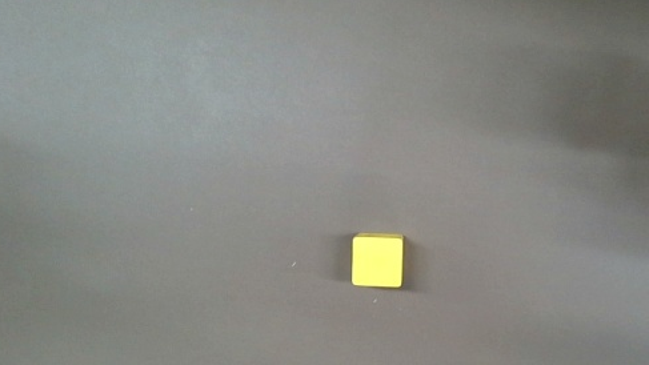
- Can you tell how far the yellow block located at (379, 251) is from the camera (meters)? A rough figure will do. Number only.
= 0.52
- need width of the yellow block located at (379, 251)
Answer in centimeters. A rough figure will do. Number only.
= 5
